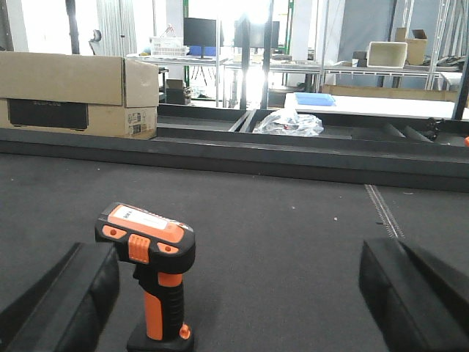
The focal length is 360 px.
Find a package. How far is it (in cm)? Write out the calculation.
Pixel: (286, 122)
Edge pixels: (262, 120), (321, 124)
Size in the image = √((321 − 262)² + (124 − 120)²) = 59 px
Physical size ≈ 27.3 cm
Depth = focal length × physical size ÷ size in the image = 360 × 27.3 ÷ 59 = 166.6 cm
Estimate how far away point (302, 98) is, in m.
2.321
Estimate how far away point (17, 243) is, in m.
0.655
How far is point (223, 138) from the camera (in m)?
1.247
